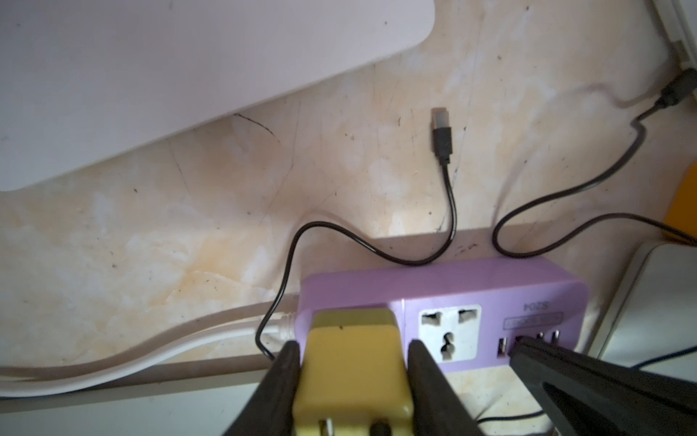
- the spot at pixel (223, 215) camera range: 13.5 cm
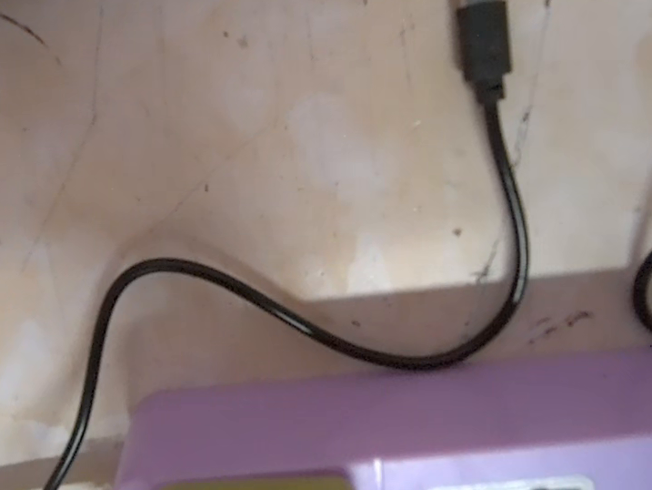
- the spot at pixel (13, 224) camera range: 12.9 cm
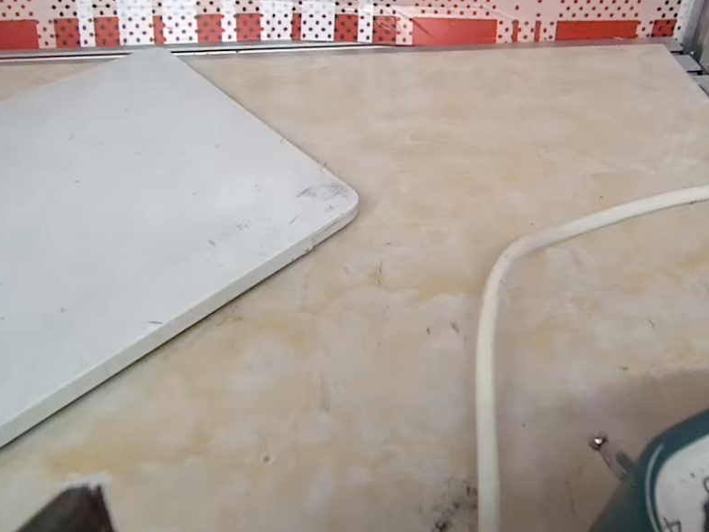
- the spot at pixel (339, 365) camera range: 25.4 cm
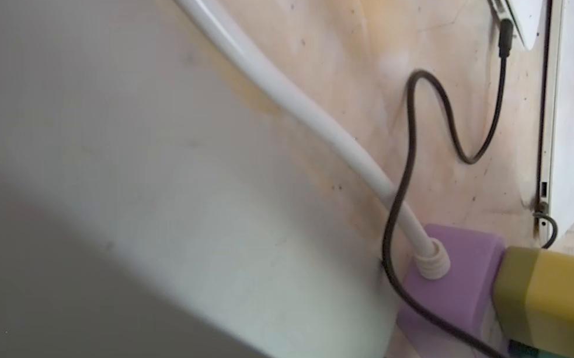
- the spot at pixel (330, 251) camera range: 10.6 cm
